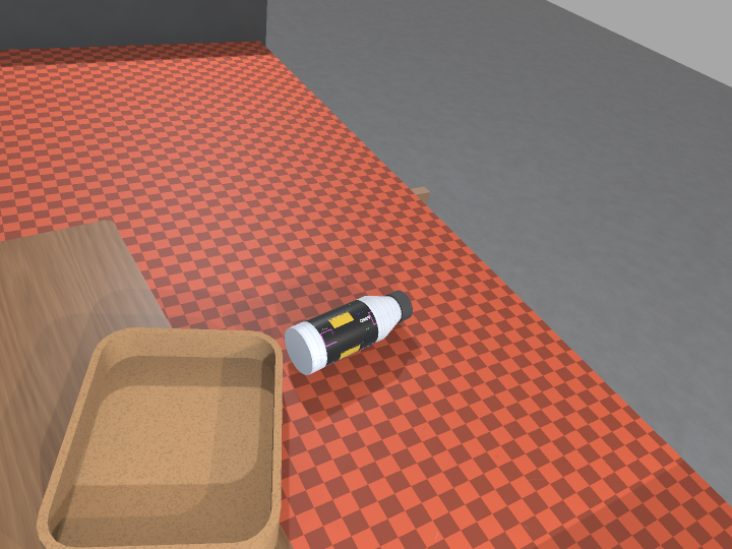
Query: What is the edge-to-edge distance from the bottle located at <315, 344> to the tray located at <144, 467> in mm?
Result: 17
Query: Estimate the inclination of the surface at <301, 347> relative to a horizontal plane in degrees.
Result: 89
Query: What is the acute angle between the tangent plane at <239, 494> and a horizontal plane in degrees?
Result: 0
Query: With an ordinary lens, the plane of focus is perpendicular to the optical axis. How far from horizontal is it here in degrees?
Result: 51
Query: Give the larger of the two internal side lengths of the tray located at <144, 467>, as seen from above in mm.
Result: 178
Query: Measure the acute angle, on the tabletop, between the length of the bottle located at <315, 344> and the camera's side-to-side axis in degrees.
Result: 38
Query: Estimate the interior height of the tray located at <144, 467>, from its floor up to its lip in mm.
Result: 29
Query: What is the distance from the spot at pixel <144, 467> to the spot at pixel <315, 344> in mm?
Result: 159
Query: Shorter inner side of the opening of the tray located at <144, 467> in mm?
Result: 136
